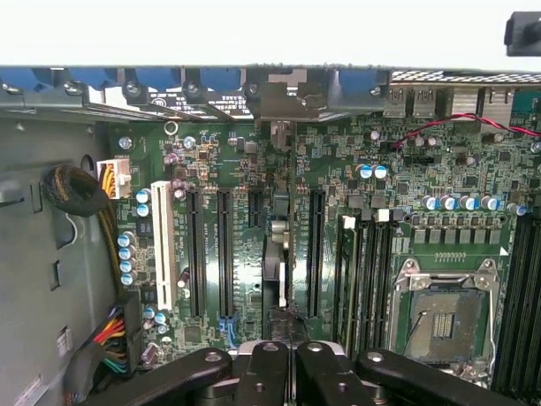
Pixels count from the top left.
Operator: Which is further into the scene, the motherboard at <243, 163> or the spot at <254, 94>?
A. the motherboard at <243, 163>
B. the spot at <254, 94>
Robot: A.
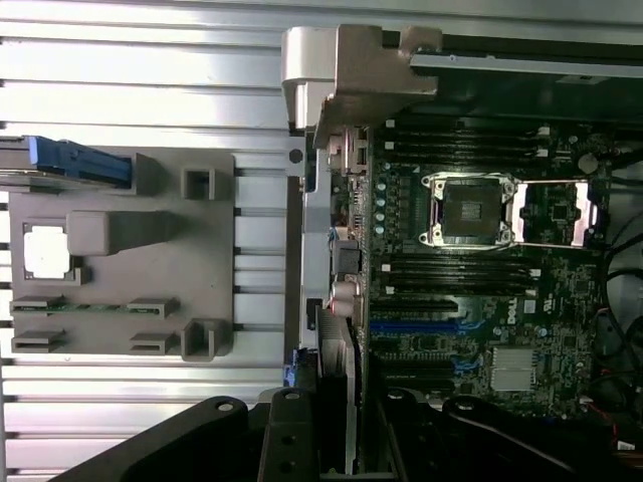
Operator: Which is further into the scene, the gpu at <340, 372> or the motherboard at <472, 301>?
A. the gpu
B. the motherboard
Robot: B.
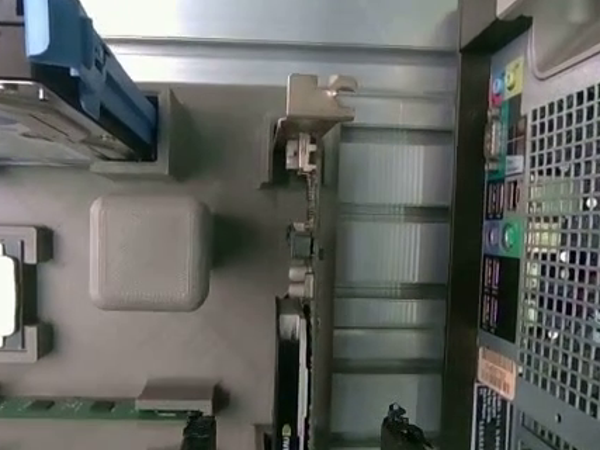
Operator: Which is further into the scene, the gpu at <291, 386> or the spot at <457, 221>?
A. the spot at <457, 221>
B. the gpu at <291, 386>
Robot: A.
